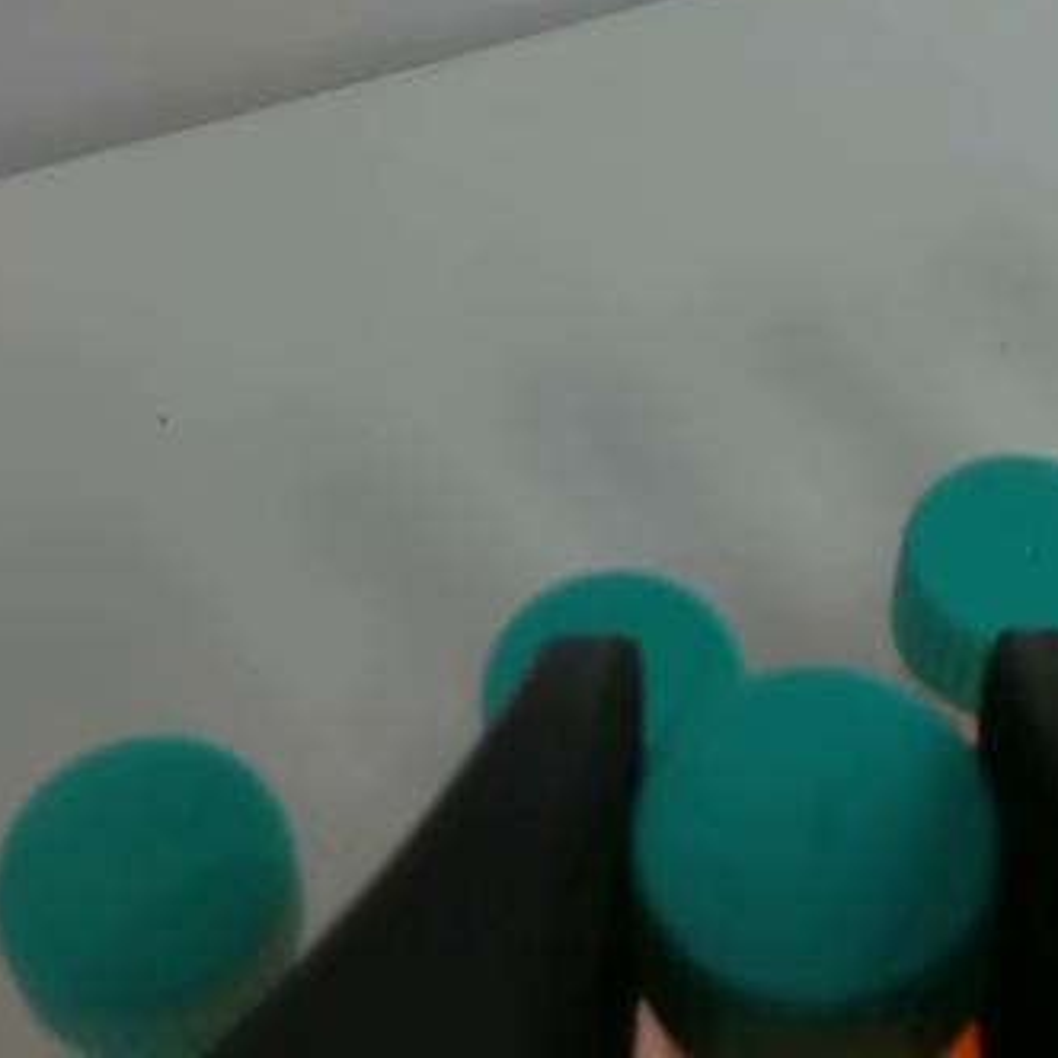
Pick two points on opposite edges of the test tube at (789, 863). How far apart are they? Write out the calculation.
True size ≈ 1.9 cm
Endpoints: (634, 863), (995, 863)
Size in the image = 995 − 634 = 361 px
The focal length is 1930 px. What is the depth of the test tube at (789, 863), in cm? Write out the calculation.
Distance = focal length × true size ÷ size in the image = 1930 × 1.9 ÷ 361 = 10.2 cm
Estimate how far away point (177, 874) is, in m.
0.136
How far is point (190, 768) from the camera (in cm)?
14.5
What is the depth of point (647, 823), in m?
0.103
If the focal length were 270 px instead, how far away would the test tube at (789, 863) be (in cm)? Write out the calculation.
Distance = focal length × true size ÷ size in the image = 270 × 1.9 ÷ 361 = 1.4 cm
